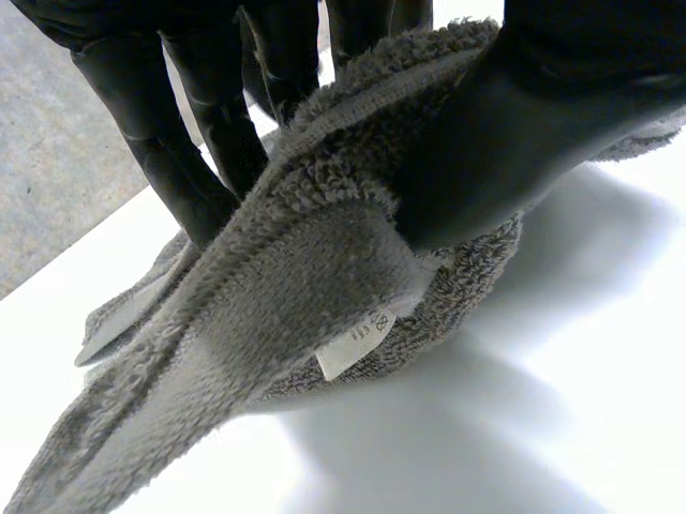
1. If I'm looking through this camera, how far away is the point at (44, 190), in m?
Its depth is about 0.647m.
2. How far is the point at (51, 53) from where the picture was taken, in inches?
The camera is 24.2in from the point at (51, 53).
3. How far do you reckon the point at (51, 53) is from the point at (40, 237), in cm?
It comes to 27.8cm.
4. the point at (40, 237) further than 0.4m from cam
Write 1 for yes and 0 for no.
1
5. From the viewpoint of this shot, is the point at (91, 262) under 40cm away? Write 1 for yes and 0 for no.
0
